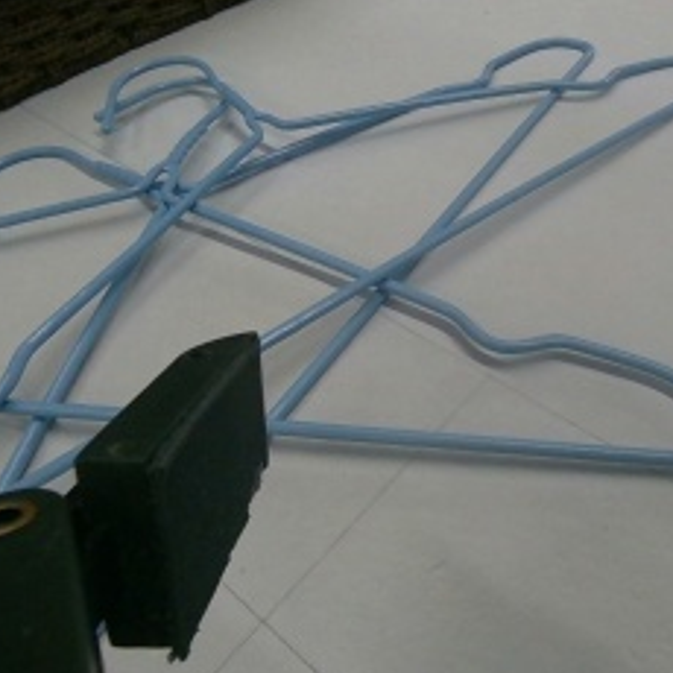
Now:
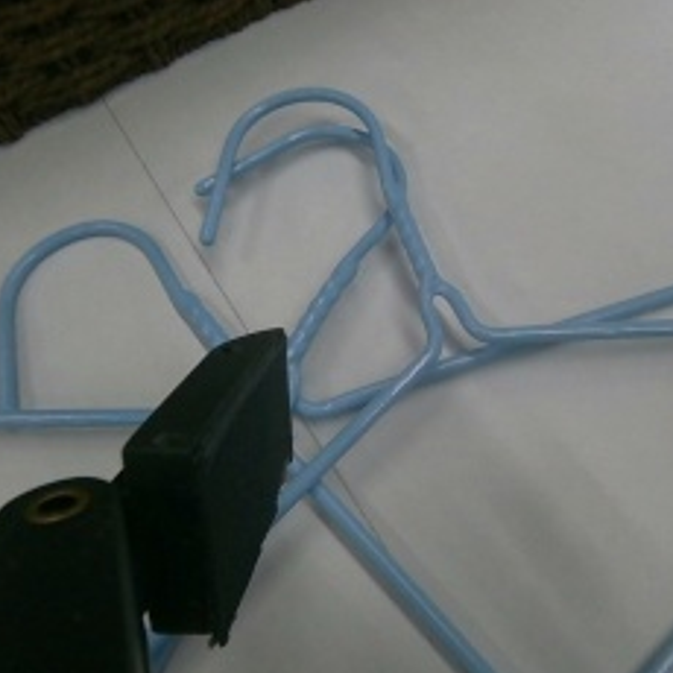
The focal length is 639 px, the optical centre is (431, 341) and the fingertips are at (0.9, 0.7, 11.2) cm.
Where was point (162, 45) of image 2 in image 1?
[57, 64]
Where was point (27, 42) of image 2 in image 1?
out of view
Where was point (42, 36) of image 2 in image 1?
out of view
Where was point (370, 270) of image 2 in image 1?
[215, 134]
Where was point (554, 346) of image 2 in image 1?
[339, 140]
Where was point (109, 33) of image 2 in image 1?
[21, 54]
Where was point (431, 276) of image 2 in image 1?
[251, 111]
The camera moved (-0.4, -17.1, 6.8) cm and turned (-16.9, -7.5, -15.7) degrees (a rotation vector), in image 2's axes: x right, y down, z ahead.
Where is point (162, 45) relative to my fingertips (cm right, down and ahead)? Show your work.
Same point in image 1: (57, 64)
Lens distortion: small
Corrected for the turn = (57, 64) rotated by (16.9, 7.5, 15.7) degrees = (221, -273)
Disparity in y = -273 − 45 = -318 px
Pixels from centre = -273 − 341 = -614 px
Depth = (focal length × move down − pixels from centre × move ahead) / disparity = (639 × (-17.1) − (-614) × 6.8) / (-318) = (-10926.9 − (-4175.2)) / (-318) = -6751.7 / (-318) = 21.2 cm
Right of the camera ≈ -9.0 cm
Down from the camera ≈ -9.9 cm
From the fingertips = (right, down, depth) − fingertips = (-9.0, -9.9, 21.2) − (0.9, 0.7, 11.2) = (-9.9, -10.6, 10.0) cm
Between the fingers? no
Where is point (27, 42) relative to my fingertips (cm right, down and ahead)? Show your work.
Same point in image 1: out of view, so can't triangulate
Depth ≈ 18.8 cm
Right of the camera ≈ -12.0 cm
Down from the camera ≈ -8.9 cm
From the fingertips = (right, down, depth) − fingertips = (-12.0, -8.9, 18.8) − (0.9, 0.7, 11.2) = (-12.9, -9.6, 7.6) cm
Between the fingers? no
